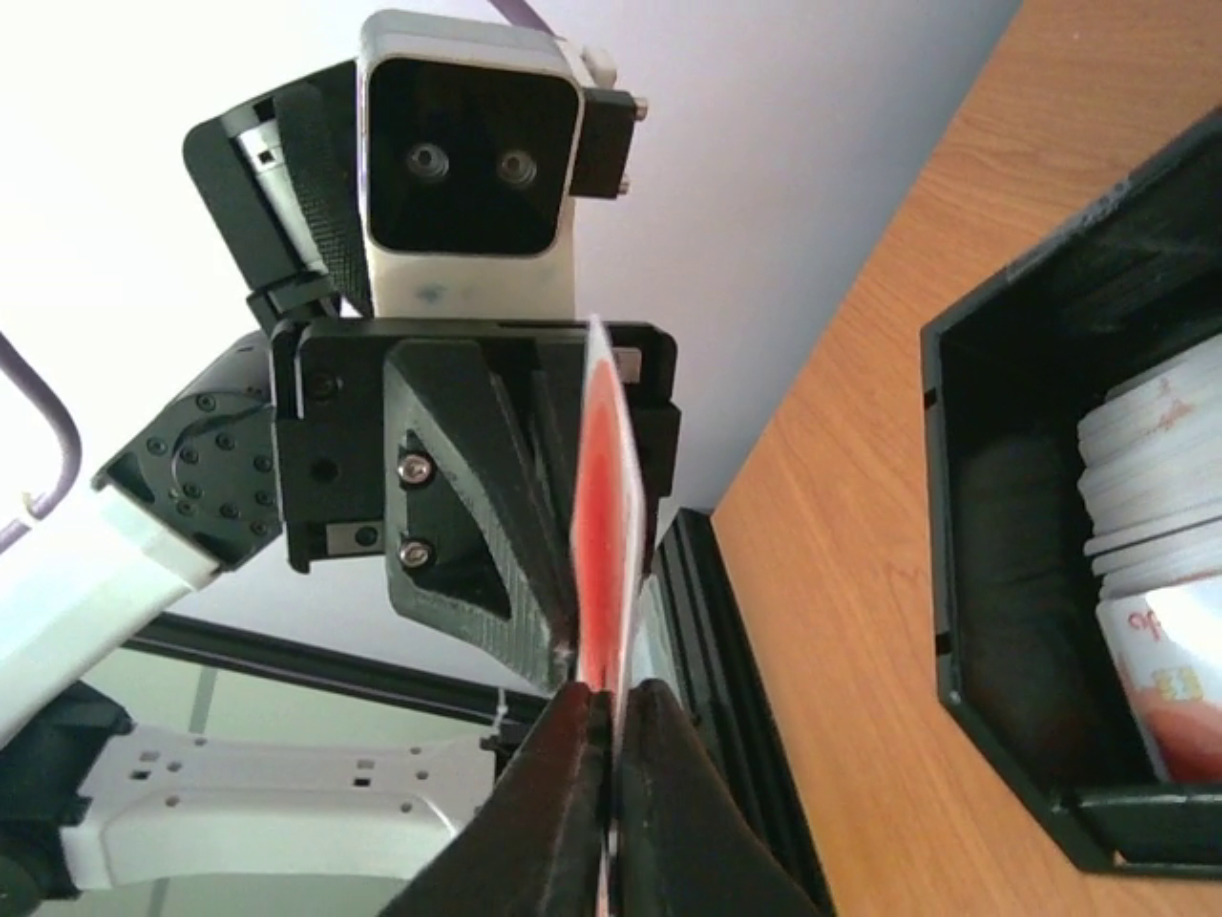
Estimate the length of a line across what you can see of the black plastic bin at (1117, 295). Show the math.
True span ≈ 18.8 cm
Edge pixels: (1072, 222), (1072, 860)
Span in the image = 860 − 222 = 638 px
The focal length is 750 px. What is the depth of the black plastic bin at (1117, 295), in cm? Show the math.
Depth = focal length × true span / span in the image = 750 × 18.8 / 638 = 22.1 cm
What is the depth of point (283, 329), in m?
0.170
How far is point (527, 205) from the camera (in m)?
0.163
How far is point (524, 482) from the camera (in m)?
0.134
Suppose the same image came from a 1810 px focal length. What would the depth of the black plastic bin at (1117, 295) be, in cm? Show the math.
Depth = focal length × true span / span in the image = 1810 × 18.8 / 638 = 53.3 cm
